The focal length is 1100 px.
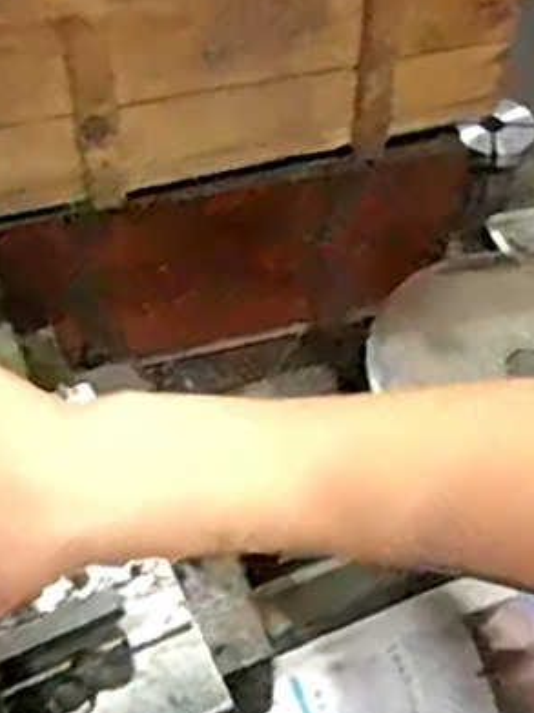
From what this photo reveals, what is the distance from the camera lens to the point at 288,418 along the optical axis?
13.90 inches

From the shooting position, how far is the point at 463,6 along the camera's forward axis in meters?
0.641

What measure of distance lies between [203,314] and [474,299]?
215 mm

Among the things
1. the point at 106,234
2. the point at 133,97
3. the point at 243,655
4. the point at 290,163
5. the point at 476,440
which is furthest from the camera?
the point at 106,234

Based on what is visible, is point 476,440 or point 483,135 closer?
point 476,440

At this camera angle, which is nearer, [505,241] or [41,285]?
[41,285]

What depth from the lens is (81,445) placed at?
0.346m

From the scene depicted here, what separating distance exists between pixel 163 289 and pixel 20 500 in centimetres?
44.8

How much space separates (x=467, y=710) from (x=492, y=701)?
0.017 meters

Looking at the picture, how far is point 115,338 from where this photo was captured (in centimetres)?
76.9

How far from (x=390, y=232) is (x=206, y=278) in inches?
5.38

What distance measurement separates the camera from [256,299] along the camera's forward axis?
2.607 ft

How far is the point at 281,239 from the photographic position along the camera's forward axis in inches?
30.95

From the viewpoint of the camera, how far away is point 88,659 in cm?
44.6

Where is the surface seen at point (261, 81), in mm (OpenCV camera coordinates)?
(-3, -161, 633)

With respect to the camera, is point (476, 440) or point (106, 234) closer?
point (476, 440)

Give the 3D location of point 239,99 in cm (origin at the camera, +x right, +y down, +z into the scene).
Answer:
(-1.6, -15.1, 63.9)

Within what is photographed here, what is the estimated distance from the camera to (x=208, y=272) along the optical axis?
30.87 inches

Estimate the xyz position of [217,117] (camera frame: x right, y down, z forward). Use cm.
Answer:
(-2.9, -14.1, 64.1)

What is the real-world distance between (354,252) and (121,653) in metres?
0.410

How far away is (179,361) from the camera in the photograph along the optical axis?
2.577 feet

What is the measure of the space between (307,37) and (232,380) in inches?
10.62

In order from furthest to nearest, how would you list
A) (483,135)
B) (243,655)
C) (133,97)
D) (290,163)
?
(483,135), (290,163), (133,97), (243,655)
